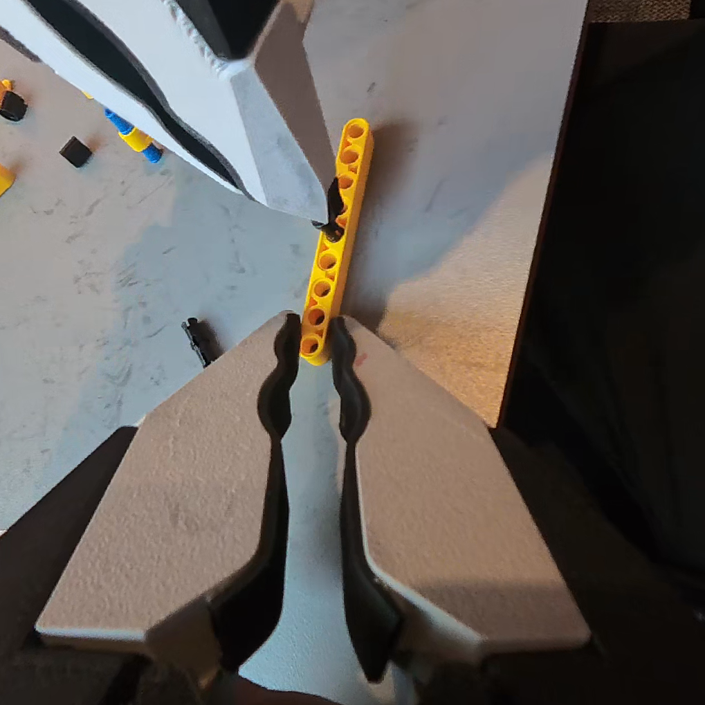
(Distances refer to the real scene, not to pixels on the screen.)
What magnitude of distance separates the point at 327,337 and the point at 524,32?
4.09 inches

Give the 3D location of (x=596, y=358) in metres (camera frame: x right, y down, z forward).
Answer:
(0.105, 0.003, 0.249)

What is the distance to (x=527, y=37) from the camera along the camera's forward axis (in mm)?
166

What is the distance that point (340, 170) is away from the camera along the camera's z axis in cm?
16.0

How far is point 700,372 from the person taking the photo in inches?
8.84

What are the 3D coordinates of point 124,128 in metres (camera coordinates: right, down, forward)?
(-0.072, -0.070, 0.174)

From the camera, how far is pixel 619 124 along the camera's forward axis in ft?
0.83

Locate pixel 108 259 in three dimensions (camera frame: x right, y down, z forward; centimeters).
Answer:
(-8.2, -3.1, 18.3)

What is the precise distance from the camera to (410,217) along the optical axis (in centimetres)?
16.0

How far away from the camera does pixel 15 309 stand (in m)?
0.19

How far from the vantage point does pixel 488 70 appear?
166mm

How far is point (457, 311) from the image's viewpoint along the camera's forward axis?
14.9 cm

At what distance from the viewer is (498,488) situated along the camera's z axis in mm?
84
